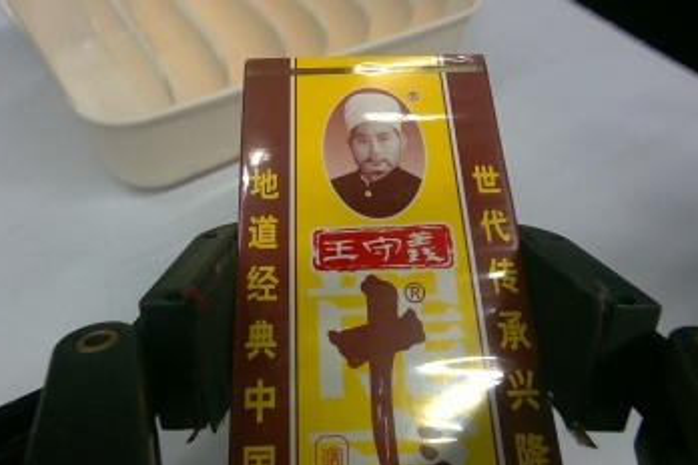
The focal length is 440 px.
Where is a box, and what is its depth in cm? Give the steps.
Pixel: (386, 343)
Endpoints: (239, 268), (522, 268)
Apparent size = 522 − 239 = 283 px
Real size ≈ 5.2 cm
Distance from the camera = focal length × real size / apparent size = 440 × 5.2 / 283 = 8.1 cm
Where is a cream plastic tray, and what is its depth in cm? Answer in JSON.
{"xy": [143, 57], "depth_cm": 18.2}
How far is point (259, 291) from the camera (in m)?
0.078
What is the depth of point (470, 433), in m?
0.071
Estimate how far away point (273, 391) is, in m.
0.072
